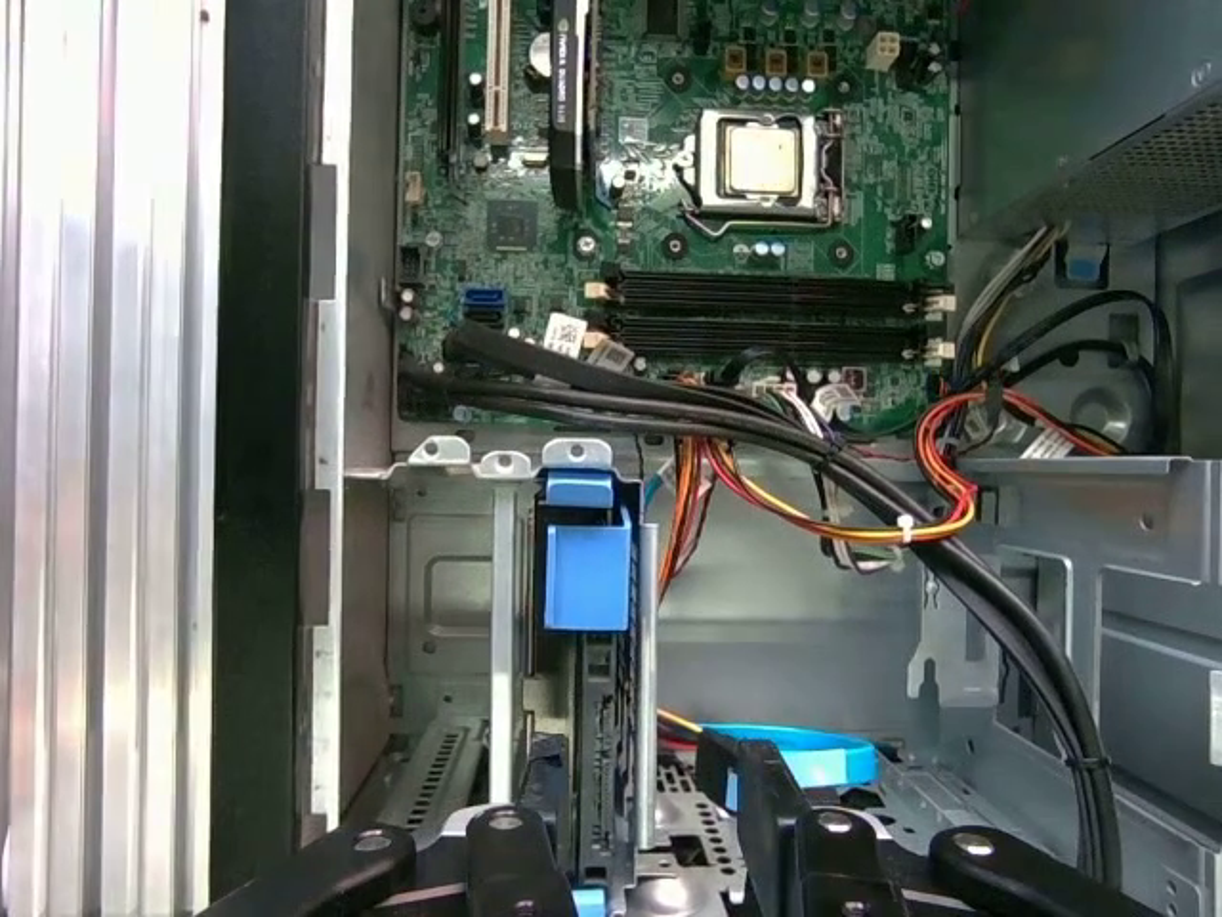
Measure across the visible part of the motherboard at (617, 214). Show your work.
Physical size: about 24.3 cm
Edge pixels: (401, 214), (948, 214)
Size in pixels = 948 - 401 = 547 px
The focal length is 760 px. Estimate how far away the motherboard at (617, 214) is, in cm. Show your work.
Depth = focal length * physical size / size in pixels = 760 * 24.3 / 547 = 33.8 cm
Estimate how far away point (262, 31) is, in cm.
16.9
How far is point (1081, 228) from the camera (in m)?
0.33
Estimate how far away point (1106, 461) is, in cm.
23.1
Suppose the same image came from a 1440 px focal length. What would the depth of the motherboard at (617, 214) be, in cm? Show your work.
Depth = focal length * physical size / size in pixels = 1440 * 24.3 / 547 = 64.0 cm
